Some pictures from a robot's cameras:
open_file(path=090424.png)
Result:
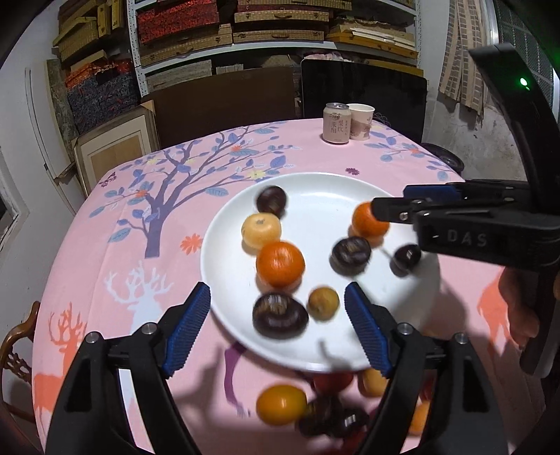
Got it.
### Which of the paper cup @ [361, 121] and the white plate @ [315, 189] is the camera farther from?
paper cup

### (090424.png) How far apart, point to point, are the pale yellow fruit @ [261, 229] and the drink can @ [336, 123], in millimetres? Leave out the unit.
339

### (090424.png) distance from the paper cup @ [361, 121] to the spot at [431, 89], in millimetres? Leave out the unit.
1399

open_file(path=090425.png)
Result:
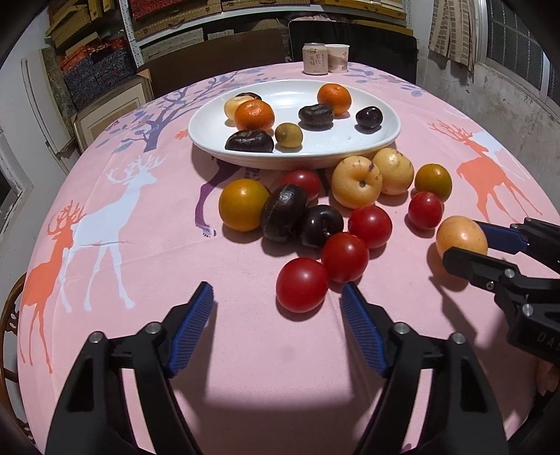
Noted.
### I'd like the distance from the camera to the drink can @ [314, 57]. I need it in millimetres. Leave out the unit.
396

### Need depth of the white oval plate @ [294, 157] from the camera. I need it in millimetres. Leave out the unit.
150

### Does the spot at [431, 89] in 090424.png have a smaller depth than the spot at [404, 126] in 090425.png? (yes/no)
No

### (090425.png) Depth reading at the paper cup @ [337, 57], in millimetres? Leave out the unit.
407

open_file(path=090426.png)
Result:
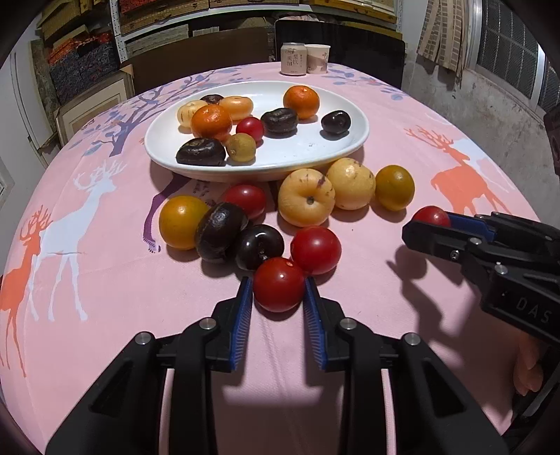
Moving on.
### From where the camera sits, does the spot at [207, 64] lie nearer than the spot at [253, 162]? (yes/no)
No

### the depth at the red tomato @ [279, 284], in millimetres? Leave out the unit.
107

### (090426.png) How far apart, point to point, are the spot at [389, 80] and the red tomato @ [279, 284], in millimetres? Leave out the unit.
1768

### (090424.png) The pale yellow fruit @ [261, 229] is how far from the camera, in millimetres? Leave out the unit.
221

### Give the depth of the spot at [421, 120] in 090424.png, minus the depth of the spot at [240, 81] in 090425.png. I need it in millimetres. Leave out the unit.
770

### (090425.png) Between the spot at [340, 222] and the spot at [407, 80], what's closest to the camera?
spot at [340, 222]

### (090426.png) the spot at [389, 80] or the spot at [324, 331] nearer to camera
spot at [324, 331]

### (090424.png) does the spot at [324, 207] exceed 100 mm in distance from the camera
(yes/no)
Yes

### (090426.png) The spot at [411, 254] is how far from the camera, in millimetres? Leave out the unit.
140

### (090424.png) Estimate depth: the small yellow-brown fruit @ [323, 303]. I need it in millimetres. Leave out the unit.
166

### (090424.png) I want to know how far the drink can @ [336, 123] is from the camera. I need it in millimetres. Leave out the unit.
416

